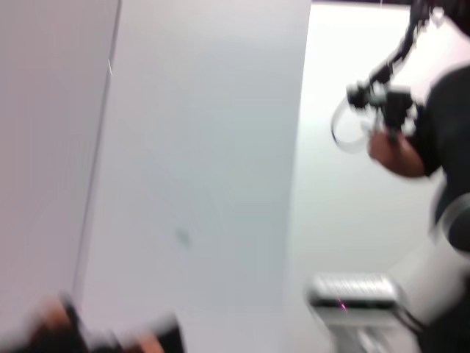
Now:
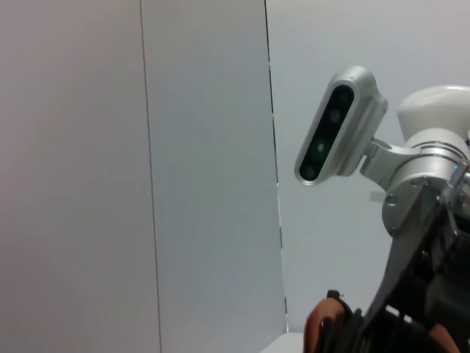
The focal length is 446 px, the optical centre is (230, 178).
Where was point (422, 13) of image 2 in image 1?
[253, 77]
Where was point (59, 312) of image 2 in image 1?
out of view
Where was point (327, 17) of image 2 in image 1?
[173, 54]
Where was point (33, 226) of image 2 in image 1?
out of view
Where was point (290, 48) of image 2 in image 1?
[133, 72]
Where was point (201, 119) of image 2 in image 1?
[10, 107]
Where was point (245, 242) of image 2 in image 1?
[31, 251]
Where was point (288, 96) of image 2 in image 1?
[121, 117]
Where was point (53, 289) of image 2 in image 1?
out of view
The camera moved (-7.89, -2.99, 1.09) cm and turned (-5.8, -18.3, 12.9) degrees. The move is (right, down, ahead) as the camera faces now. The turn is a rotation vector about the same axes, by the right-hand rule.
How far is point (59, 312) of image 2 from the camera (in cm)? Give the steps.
Match in image 1: out of view, so can't triangulate
Depth ≈ 47.3 cm
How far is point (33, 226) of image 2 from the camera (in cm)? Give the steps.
Match in image 1: out of view, so can't triangulate
Depth ≈ 45.6 cm
